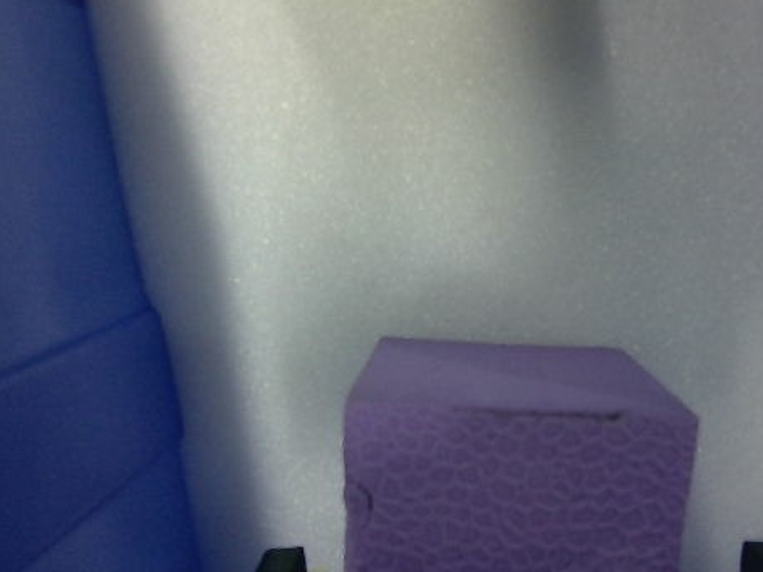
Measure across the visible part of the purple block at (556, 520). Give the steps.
Physical span ~ 5.9 cm
Edges: (347, 515), (684, 524)
Apparent span = sqrt((684 - 347)**2 + (524 - 515)**2) = 337 px
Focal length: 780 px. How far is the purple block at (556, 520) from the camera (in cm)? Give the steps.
Distance from the camera = focal length * physical span / apparent span = 780 * 5.9 / 337 = 13.7 cm
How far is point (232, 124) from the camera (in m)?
0.182
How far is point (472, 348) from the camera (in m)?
0.181
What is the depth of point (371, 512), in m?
0.136
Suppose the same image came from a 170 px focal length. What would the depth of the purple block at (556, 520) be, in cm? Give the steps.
Distance from the camera = focal length * physical span / apparent span = 170 * 5.9 / 337 = 3.0 cm
